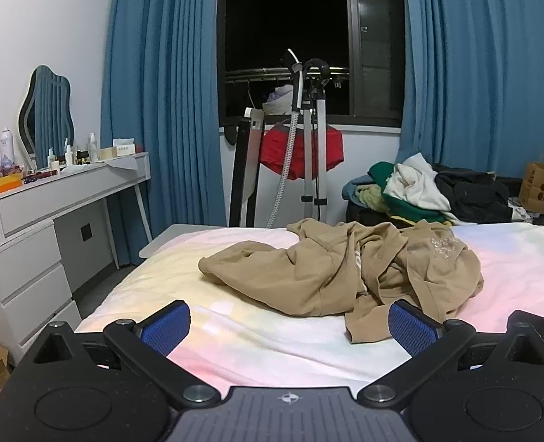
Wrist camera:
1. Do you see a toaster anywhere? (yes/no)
no
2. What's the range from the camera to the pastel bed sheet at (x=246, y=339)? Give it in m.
The z-distance from the camera to the pastel bed sheet at (x=246, y=339) is 0.36 meters.
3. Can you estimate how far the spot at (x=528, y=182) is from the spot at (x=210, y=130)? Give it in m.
The distance of the spot at (x=210, y=130) from the spot at (x=528, y=182) is about 1.94 meters.
